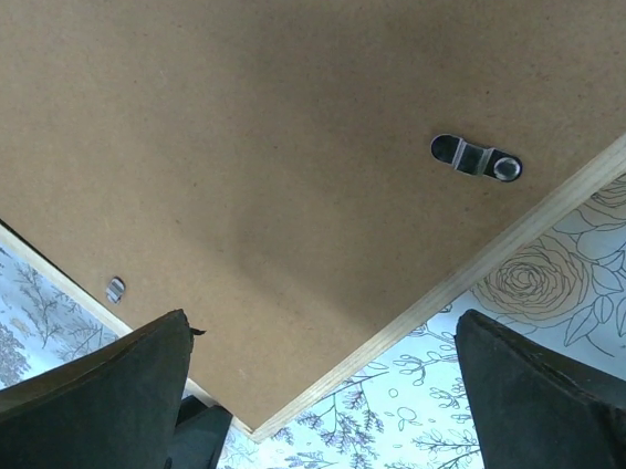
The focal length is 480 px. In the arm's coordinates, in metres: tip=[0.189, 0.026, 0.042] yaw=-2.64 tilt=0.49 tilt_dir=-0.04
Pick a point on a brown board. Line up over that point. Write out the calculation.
Brown board: pixel (188, 133)
Spot straight below the gripper: (346, 287)
Offset right in the picture ≈ -0.056 m
Offset up in the picture ≈ 0.046 m
Picture right, in the arm's axes = (cos(yaw), sin(yaw)) = (cos(-2.64), sin(-2.64)) = (-0.877, -0.481)
Picture up, in the arm's axes = (-sin(yaw), cos(yaw)) = (0.481, -0.877)
Move = offset right × picture right + offset up × picture up = -0.056 × (-0.877, -0.481) + 0.046 × (0.481, -0.877) = (0.071, -0.013) m
Goal = tip + move = (0.189, 0.026) + (0.071, -0.013) = (0.260, 0.013) m
Distance to move = √(0.071² + (-0.013)²) = 0.072 m
Lined up to begin with (within 0.02 m)? 0.072 ≥ 0.02, so no
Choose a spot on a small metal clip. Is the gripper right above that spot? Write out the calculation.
Small metal clip: pixel (475, 160)
Spot straight below the gripper: (346, 287)
Offset right in the picture ≈ 0.035 m
Offset up in the picture ≈ 0.053 m
Picture right, in the arm's axes = (cos(yaw), sin(yaw)) = (cos(-2.64), sin(-2.64)) = (-0.877, -0.481)
Picture up, in the arm's axes = (-sin(yaw), cos(yaw)) = (0.481, -0.877)
Move = offset right × picture right + offset up × picture up = 0.035 × (-0.877, -0.481) + 0.053 × (0.481, -0.877) = (-0.005, -0.063) m
Goal = tip + move = (0.189, 0.026) + (-0.005, -0.063) = (0.184, -0.037) m
Distance to move = √((-0.005)² + (-0.063)²) = 0.063 m
Lined up (within 0.02 m)? 0.063 ≥ 0.02, so no
